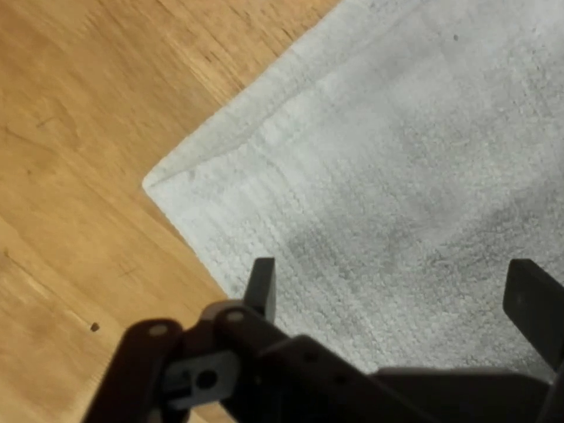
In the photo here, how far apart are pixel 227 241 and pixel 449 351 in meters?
0.118

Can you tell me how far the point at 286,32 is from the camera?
0.187 m

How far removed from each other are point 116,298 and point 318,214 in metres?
0.127

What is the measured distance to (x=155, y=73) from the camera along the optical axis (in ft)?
0.670

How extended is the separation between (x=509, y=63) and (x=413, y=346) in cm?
13.0

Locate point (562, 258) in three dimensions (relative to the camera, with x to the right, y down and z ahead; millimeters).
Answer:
(119, 20, 175)

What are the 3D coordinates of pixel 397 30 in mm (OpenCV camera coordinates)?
(46, -73, 170)

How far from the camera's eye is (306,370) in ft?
0.286

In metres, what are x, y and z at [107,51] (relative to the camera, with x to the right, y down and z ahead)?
(-0.080, -0.074, 0.206)

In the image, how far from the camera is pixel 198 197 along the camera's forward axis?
0.683 feet

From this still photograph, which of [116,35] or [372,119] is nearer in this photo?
[372,119]

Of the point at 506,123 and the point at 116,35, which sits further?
the point at 116,35

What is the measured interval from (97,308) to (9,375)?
8.4cm

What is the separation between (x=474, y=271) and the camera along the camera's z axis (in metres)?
0.185

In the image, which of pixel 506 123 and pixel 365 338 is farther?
pixel 365 338

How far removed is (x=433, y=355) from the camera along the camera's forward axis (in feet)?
0.654

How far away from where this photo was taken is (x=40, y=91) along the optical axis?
219mm

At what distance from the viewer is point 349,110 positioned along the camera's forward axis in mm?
182

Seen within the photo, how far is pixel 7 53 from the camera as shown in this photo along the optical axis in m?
0.217

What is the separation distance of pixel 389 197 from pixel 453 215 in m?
0.028

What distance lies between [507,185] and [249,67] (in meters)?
0.122
